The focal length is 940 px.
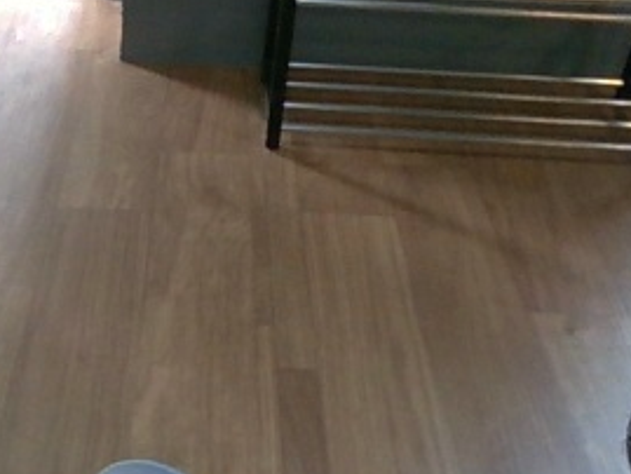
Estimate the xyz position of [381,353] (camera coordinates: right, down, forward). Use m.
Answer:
(0.055, 0.102, 0.847)

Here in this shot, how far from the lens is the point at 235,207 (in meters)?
1.012

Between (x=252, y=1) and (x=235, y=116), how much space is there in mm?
178

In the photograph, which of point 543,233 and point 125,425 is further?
point 543,233

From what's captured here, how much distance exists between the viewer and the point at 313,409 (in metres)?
0.783

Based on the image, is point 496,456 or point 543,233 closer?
point 496,456

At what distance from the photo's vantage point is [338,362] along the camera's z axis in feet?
2.728

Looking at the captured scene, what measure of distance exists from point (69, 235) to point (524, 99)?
25.15 inches

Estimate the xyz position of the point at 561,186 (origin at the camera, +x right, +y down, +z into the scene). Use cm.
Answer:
(27.4, -5.8, 112.1)

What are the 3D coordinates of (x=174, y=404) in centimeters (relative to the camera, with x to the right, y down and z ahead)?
(-11.6, 13.8, 76.5)

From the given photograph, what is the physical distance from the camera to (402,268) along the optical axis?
0.950m

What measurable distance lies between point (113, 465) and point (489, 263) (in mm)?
448

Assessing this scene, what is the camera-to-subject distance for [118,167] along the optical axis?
3.495 ft

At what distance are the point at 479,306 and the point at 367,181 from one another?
23.1 cm

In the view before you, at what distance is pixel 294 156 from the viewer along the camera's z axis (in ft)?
3.678

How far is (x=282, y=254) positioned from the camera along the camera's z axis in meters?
0.950

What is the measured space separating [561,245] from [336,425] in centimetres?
36.7

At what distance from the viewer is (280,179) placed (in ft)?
3.508

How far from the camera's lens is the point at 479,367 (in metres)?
0.849

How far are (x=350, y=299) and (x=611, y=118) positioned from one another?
548mm
